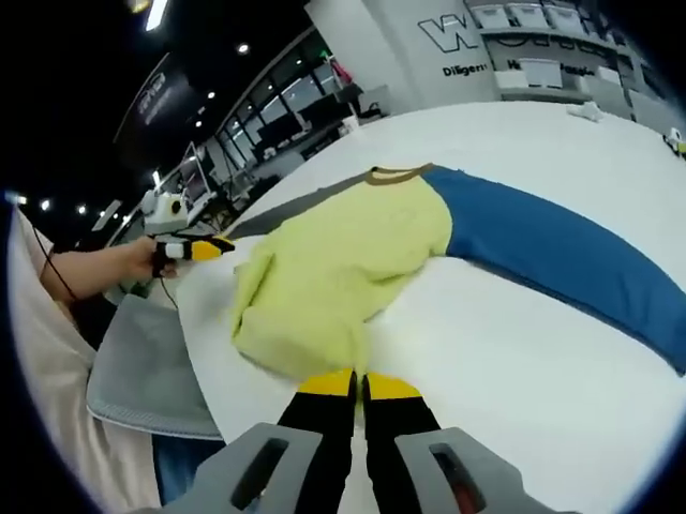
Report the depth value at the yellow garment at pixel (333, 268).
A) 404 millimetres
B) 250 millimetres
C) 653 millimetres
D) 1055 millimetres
B)
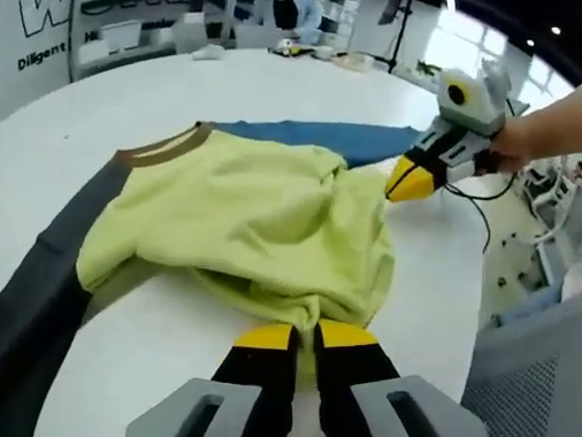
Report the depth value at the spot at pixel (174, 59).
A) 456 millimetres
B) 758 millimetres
B)
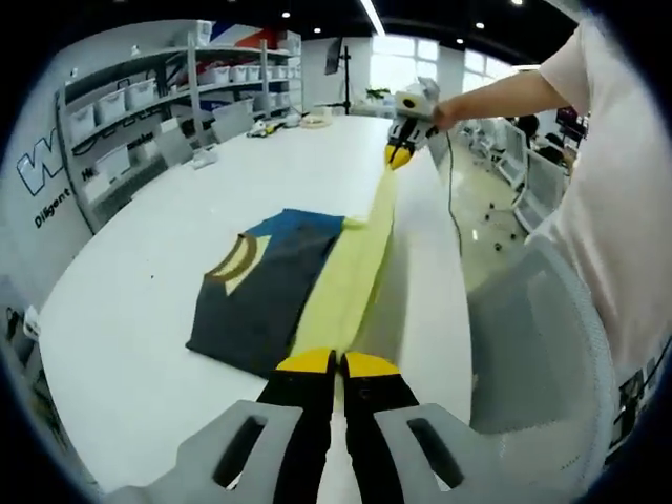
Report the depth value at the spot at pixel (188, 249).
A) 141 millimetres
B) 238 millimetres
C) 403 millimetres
C)
